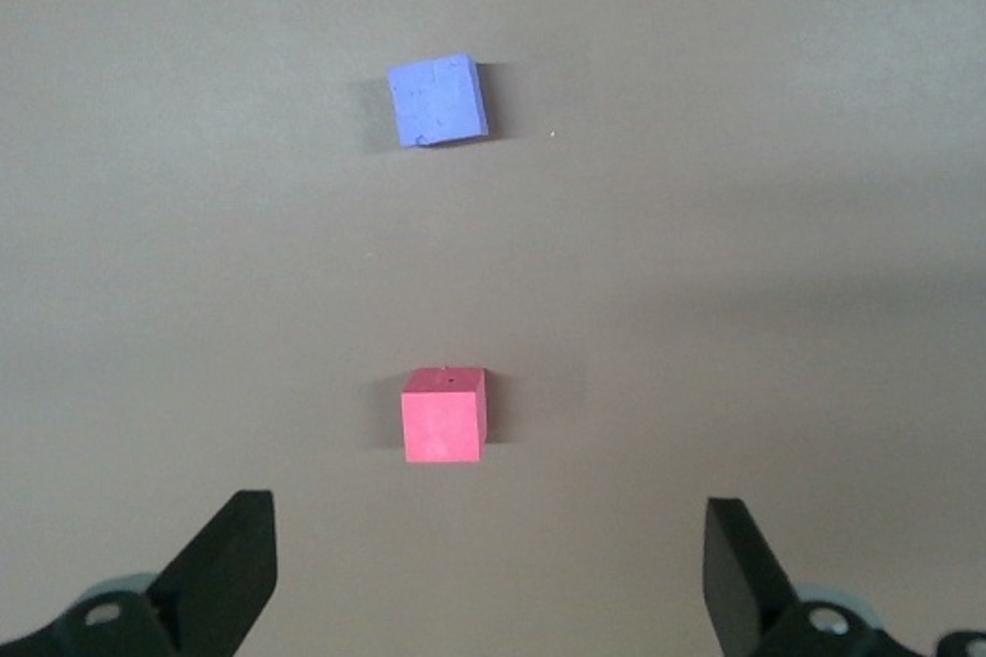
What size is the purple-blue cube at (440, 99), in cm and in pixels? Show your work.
Real size ≈ 6.2 cm
Edges: (395, 108), (479, 93)
Size in the image = √((479 − 395)² + (108 − 93)²) = 85 px
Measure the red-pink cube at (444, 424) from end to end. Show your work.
Real size ≈ 7.6 cm
Edges: (444, 368), (444, 460)
Size in the image = 460 − 368 = 92 px
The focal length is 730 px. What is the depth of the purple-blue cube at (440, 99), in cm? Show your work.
Distance = focal length × real size / size in the image = 730 × 6.2 / 85 = 53.2 cm
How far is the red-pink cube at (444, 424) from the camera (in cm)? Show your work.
Distance = focal length × real size / size in the image = 730 × 7.6 / 92 = 60.3 cm
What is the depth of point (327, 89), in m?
0.590
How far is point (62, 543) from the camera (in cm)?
66.9
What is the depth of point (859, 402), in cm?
62.1
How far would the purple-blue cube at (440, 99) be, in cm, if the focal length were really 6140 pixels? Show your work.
Distance = focal length × real size / size in the image = 6140 × 6.2 / 85 = 447.9 cm
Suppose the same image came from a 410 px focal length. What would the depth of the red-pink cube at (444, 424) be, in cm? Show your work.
Distance = focal length × real size / size in the image = 410 × 7.6 / 92 = 33.9 cm
